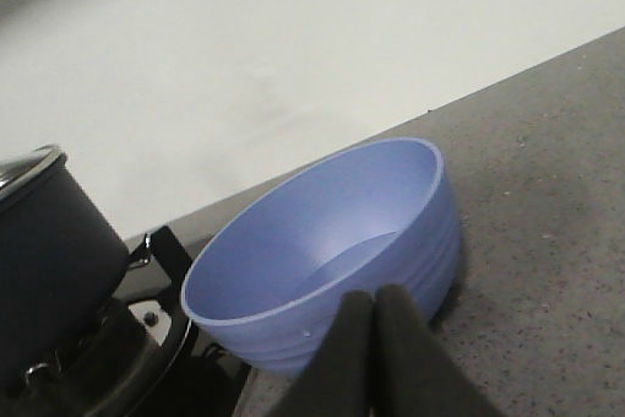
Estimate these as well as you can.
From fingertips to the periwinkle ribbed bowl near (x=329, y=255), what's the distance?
The periwinkle ribbed bowl near (x=329, y=255) sits 257 millimeters from the gripper's fingertips.

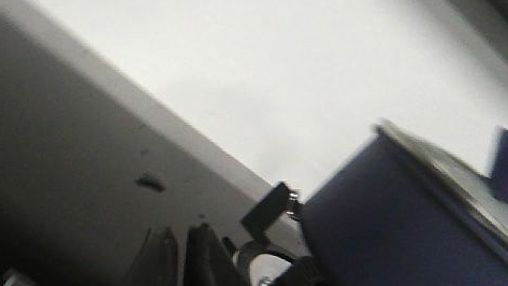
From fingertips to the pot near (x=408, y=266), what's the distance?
The pot near (x=408, y=266) sits 216 millimeters from the gripper's fingertips.

